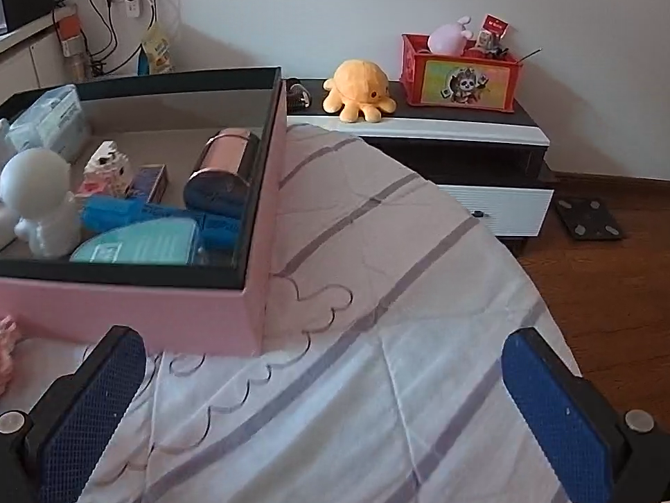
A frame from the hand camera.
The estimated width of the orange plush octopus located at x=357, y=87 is 6.2 inches.
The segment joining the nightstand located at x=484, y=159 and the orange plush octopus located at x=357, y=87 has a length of 16.4 inches.
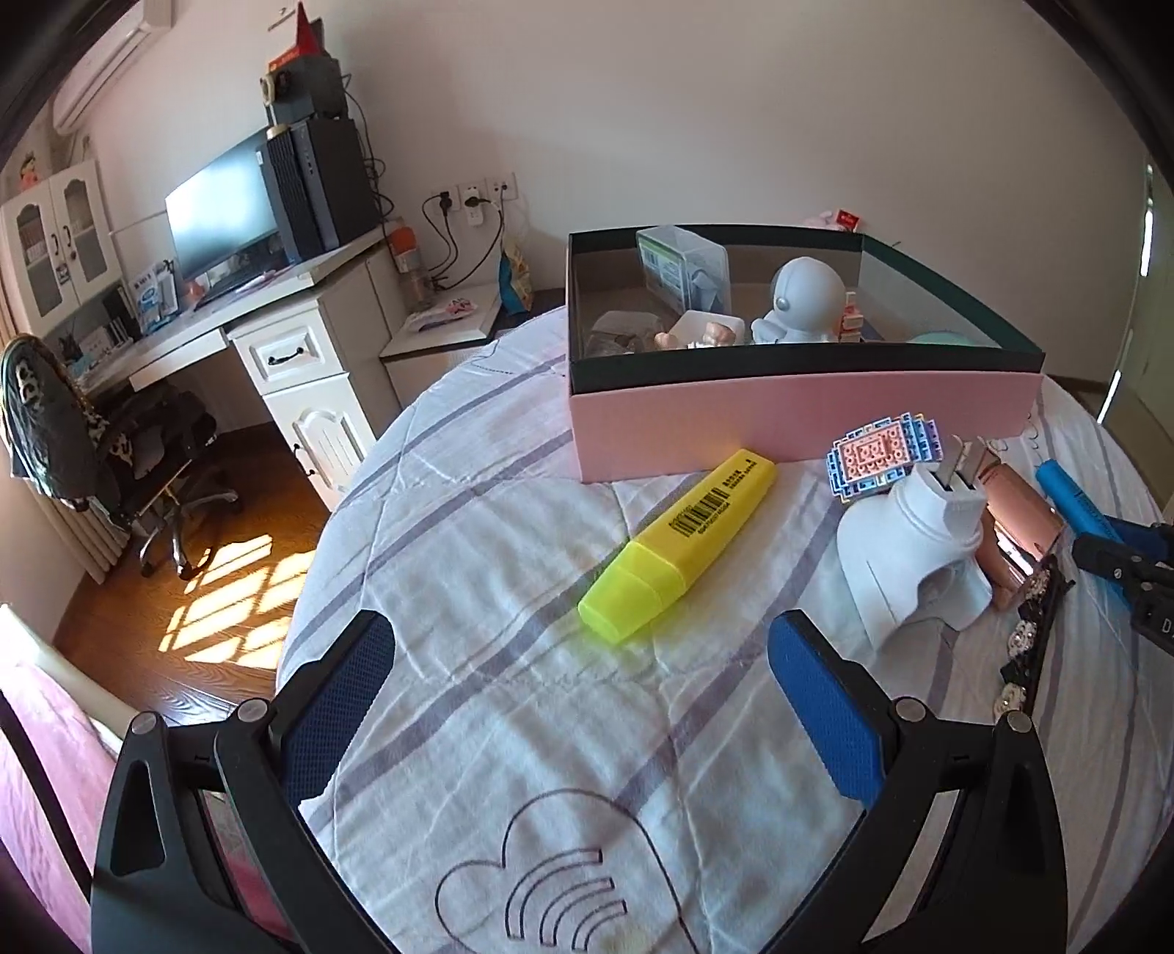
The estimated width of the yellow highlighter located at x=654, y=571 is 1.0 inches.
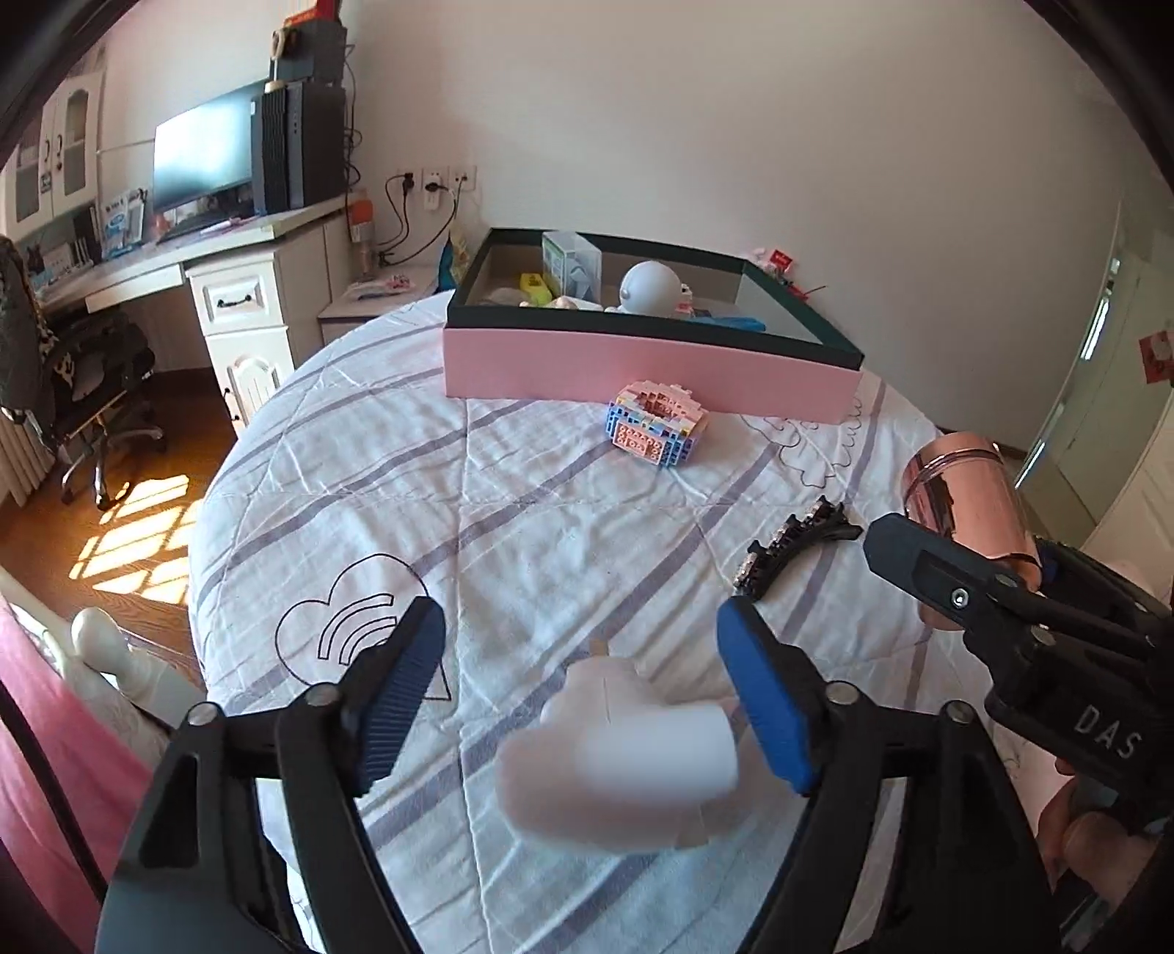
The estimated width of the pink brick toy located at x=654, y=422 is 1.9 inches.
